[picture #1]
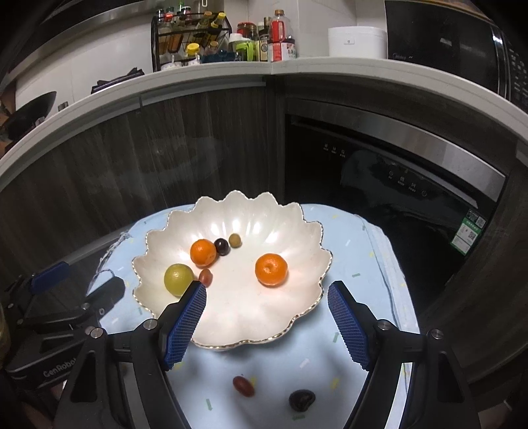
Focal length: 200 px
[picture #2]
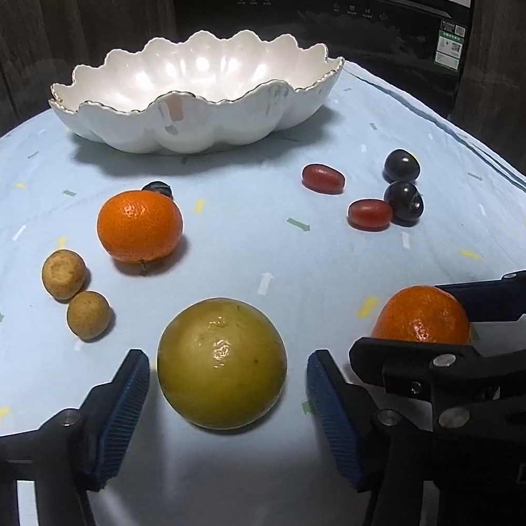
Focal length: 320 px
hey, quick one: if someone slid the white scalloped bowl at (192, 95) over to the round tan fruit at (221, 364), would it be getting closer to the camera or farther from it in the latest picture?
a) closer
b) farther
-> a
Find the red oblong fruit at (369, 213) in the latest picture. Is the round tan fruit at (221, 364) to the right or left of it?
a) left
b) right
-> a
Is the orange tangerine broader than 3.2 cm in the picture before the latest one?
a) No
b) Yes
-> b
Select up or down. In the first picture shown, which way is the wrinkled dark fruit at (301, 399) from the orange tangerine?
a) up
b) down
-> b
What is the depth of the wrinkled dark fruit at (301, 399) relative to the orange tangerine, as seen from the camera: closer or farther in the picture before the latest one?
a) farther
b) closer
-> b
